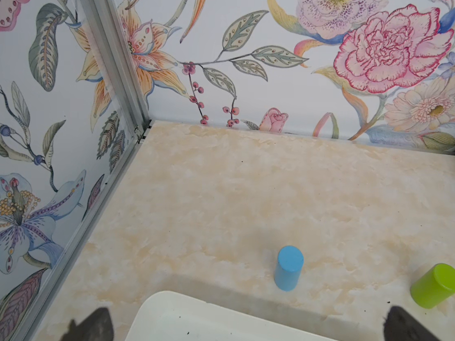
In image terms, which way, left or right, should the gripper shift to go from the green cylinder seen at (439,283) over to the small blue cylinder seen at (291,258)? Left.
After rotating the image a quarter turn to the right, would the green cylinder seen at (439,283) sit below or above the small blue cylinder seen at (291,258)? Below.
